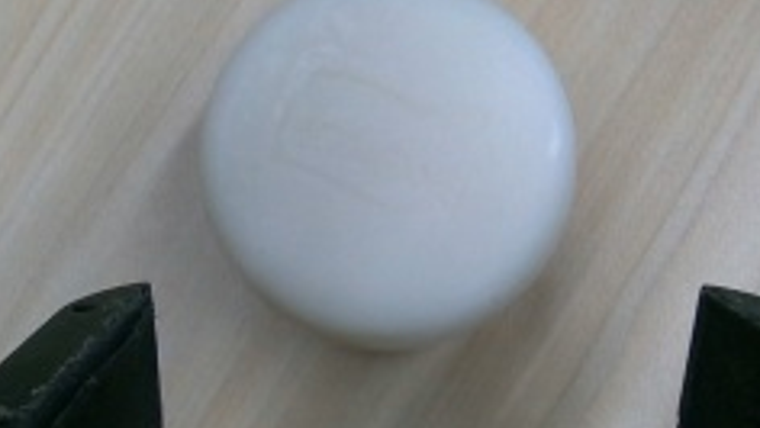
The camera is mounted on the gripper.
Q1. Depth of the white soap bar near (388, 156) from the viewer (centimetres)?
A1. 11.3

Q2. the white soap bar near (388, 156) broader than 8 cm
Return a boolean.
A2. false

